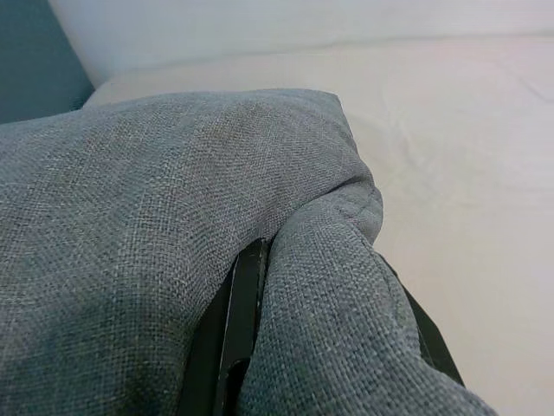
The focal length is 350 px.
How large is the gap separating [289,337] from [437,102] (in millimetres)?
648

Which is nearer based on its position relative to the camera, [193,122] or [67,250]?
[67,250]

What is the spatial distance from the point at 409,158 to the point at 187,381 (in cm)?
50.8

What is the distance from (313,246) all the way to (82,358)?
0.049 metres

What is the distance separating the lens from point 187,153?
0.093 meters

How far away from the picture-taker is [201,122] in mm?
108

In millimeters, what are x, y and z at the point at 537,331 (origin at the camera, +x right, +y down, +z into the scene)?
(239, 116, 321)

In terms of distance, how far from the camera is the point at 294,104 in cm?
15.3

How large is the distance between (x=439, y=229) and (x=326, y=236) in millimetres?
382

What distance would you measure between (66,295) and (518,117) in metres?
0.668

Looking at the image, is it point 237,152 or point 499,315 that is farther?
point 499,315

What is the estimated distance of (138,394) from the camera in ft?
0.206

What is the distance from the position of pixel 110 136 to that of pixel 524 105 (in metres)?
0.678

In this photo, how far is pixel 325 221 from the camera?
0.299ft

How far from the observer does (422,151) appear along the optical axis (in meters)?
0.519

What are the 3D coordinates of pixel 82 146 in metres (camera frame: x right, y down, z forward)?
(-0.058, -0.018, 0.105)

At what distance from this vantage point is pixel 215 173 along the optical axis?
0.312 ft

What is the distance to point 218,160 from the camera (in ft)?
0.326

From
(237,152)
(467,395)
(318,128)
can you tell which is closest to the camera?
(467,395)

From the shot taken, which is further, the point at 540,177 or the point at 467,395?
the point at 540,177

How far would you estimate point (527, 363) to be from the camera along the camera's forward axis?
304mm

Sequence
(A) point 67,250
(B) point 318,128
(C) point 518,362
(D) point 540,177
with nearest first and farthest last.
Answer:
(A) point 67,250 < (B) point 318,128 < (C) point 518,362 < (D) point 540,177

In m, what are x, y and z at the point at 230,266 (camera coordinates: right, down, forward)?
(-0.011, 0.015, 0.085)
